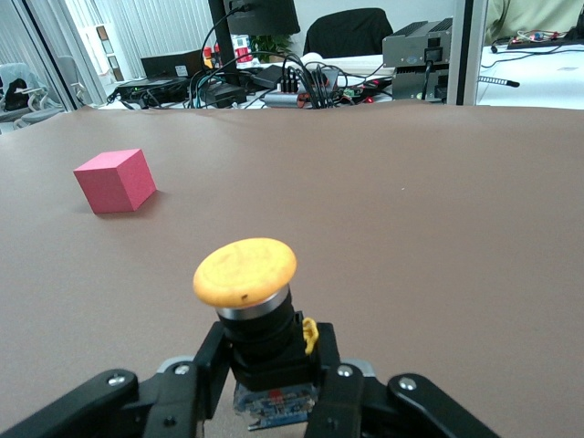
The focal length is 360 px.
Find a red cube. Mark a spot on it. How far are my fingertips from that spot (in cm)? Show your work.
Where the fingertips would meet: pixel (272, 356), depth ~ 16.4 cm
Red cube: pixel (116, 182), depth ~ 41.2 cm
Forward = object depth - fingertip depth = 41.2 - 16.4 = 24.8 cm
Right of the fingertips ~ -19.9 cm
Down from the fingertips ~ -11.0 cm
Straight-line distance = sqrt(forward**2 + right**2 + down**2) = sqrt(24.8**2 + (-19.9)**2 + (-11.0)**2) = 33.6 cm
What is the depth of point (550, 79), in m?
0.673
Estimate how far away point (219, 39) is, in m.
1.044
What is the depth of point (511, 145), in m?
0.431
